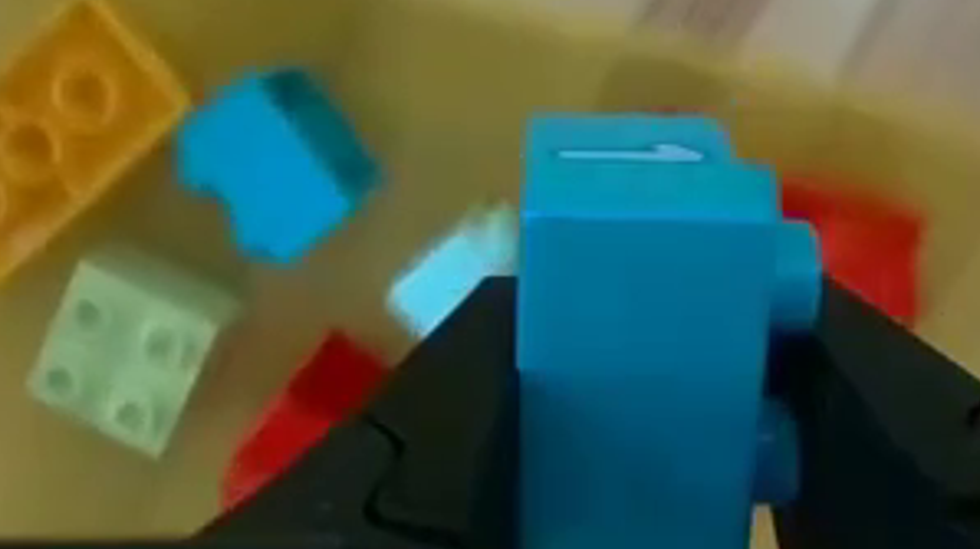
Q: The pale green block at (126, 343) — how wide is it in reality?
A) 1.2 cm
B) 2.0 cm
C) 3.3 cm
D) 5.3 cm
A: C)
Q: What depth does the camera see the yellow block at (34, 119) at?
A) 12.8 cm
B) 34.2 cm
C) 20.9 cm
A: C)
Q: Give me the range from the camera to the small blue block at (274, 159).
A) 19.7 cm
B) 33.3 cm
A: A)
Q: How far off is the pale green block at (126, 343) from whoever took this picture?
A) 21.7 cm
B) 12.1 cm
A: A)
